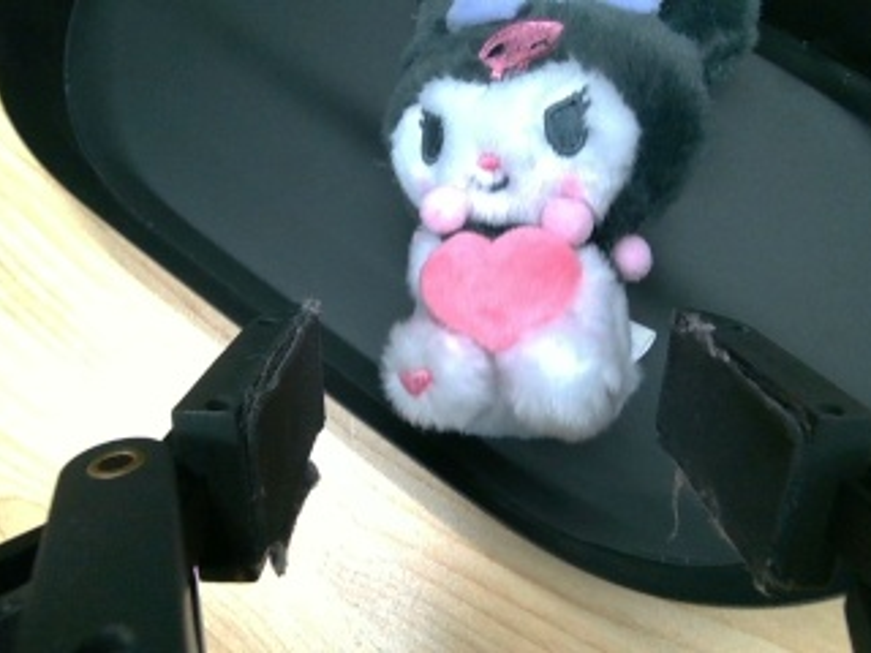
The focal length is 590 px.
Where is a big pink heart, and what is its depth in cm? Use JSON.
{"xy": [496, 284], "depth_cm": 11.4}
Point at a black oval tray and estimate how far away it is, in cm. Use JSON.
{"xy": [197, 107], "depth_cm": 18.7}
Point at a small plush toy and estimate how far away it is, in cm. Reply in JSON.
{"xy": [545, 121], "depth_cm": 11.9}
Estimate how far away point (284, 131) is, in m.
0.181
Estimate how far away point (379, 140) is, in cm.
17.6
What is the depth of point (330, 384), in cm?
16.2
